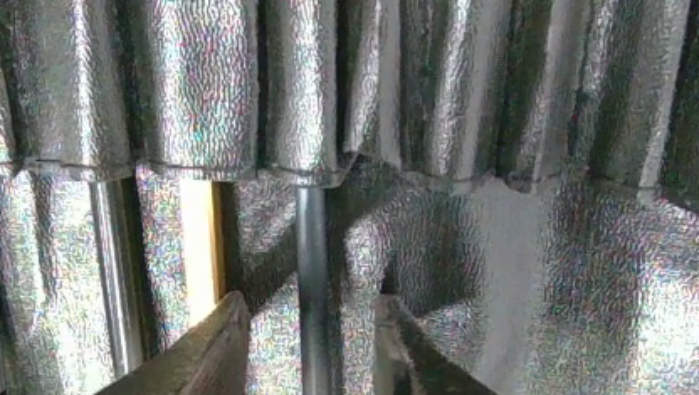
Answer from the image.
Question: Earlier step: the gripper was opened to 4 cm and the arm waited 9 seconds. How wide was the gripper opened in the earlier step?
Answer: 4 cm

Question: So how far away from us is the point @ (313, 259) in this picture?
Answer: 5.5 inches

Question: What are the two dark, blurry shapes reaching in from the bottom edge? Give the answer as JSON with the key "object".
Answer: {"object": "gripper fingers"}

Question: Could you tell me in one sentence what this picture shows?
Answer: A close view of a shiny, wrinkled dark grey material with a row of narrow pockets, with two dark rods and one pale yellow stick poking out of them.

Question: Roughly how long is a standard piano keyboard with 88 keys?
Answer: A standard 88-key piano keyboard is about 1.2 metres long.

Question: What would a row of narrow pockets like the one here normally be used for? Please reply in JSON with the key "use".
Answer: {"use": "holding slim items upright and keeping them separate"}

